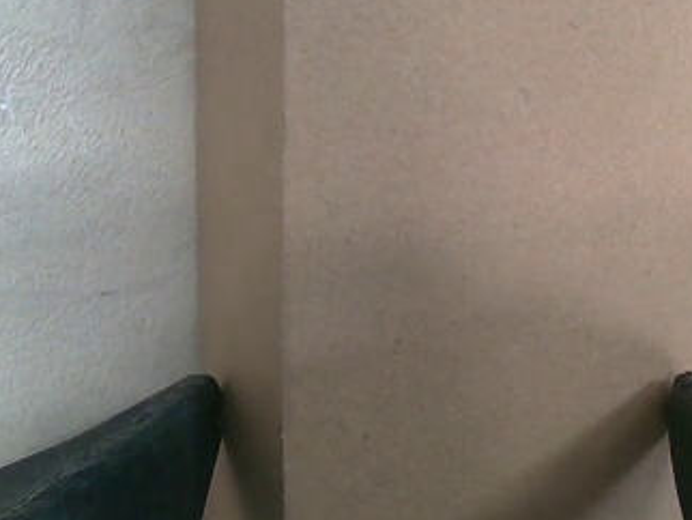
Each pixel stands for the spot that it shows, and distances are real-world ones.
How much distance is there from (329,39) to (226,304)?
0.055 m

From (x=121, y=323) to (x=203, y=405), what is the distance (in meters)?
0.035

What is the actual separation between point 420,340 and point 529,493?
0.034 metres

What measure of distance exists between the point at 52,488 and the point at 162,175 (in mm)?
83

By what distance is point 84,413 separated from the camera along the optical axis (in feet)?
0.560

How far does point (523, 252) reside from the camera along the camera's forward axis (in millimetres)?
130

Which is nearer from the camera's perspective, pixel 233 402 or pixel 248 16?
pixel 248 16

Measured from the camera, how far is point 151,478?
0.124 m

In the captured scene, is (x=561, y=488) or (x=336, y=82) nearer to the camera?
(x=336, y=82)

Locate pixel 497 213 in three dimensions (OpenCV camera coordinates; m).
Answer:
(0.023, -0.007, 0.127)

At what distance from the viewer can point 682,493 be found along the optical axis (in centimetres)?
13.2

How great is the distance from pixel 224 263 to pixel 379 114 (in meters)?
0.046

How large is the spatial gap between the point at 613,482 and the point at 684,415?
2.0cm

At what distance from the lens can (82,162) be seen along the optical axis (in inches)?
6.49

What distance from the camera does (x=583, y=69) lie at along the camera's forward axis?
0.129m

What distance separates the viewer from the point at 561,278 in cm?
13.3

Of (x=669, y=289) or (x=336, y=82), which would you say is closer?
(x=336, y=82)

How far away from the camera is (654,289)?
5.49 inches

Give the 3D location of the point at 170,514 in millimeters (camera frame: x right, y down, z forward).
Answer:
(-25, 38, 130)

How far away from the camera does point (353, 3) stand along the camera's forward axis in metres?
0.116

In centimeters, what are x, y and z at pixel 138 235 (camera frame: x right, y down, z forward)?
(-3.9, -0.5, 17.0)
